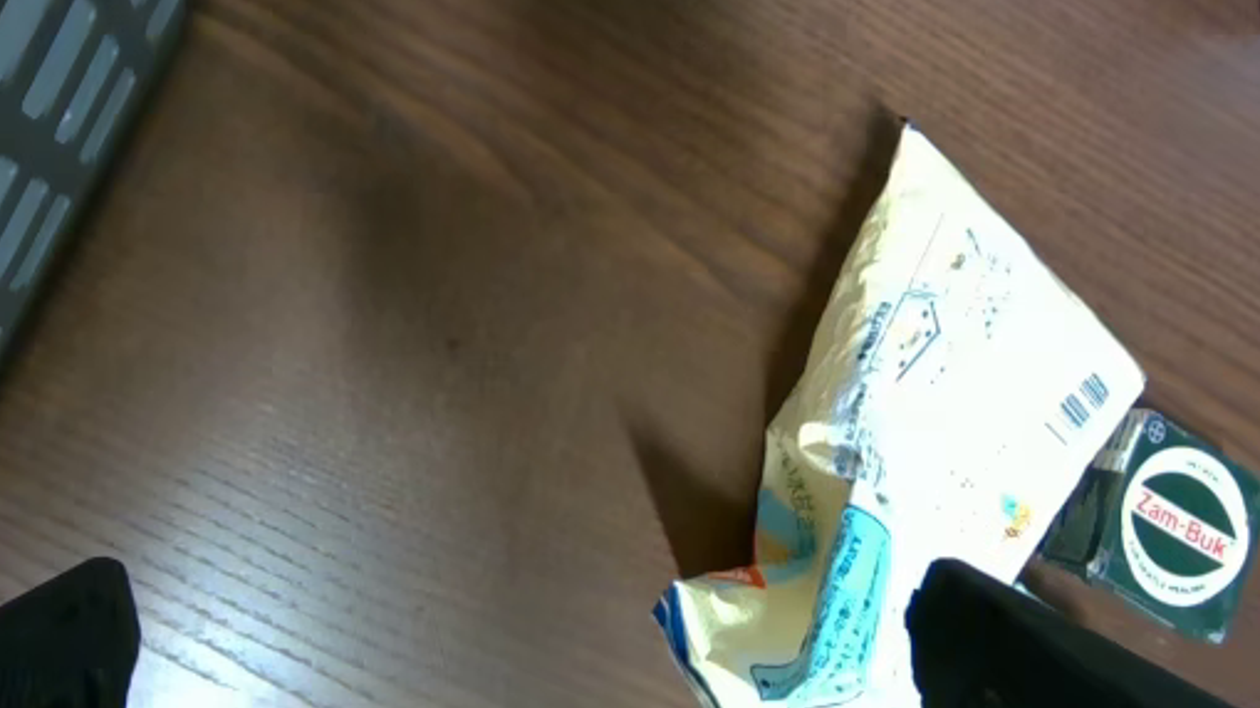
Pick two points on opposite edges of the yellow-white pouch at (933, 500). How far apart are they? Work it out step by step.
Real size ≈ 9.9 cm
Endpoints: (774, 418), (1032, 551)
Size in the image = sqrt((1032 - 774)^2 + (551 - 418)^2) = 290 px
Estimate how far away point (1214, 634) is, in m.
0.282
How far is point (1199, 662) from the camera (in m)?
0.311
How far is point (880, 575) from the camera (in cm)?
21.7
